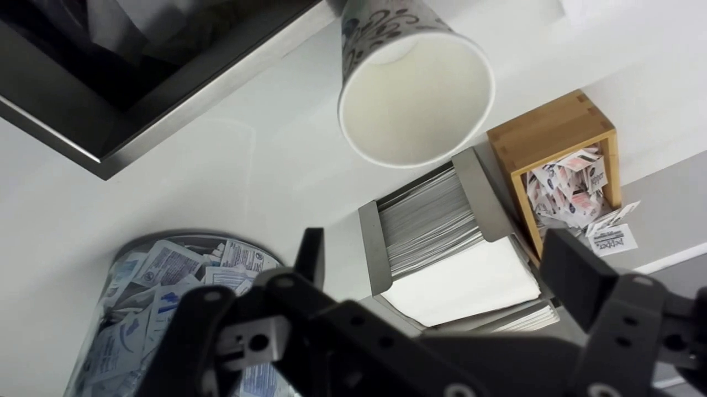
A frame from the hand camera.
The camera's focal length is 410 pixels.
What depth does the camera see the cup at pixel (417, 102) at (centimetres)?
27.2 cm
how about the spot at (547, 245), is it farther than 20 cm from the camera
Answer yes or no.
no
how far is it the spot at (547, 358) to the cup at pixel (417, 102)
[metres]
0.209 m
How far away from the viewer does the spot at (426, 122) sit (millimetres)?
261 mm
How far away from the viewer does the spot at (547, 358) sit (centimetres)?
8.8 cm
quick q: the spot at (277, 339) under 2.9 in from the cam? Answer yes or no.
no
